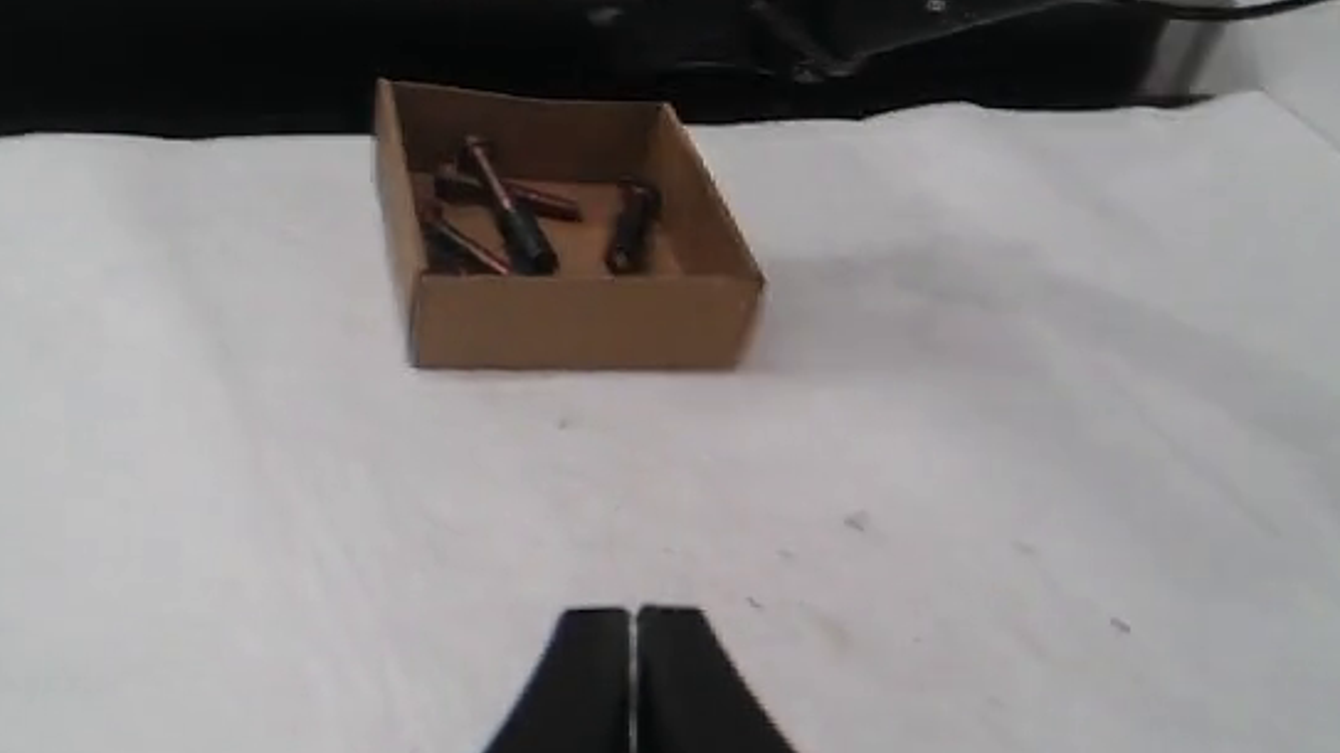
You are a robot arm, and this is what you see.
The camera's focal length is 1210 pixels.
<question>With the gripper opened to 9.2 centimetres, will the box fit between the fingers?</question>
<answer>no</answer>
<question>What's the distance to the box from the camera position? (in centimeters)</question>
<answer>approx. 50.4 centimetres</answer>
